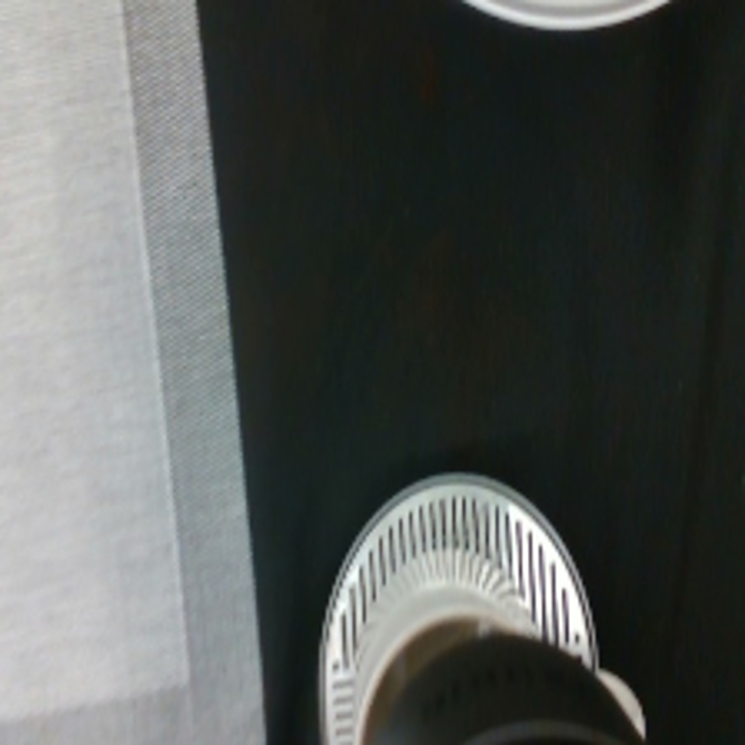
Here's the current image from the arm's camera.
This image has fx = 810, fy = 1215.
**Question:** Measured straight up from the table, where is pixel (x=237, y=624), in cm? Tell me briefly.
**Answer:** It's 0.0 cm up.

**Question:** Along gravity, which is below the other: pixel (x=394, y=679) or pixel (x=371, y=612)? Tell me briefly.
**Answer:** It's pixel (x=371, y=612).

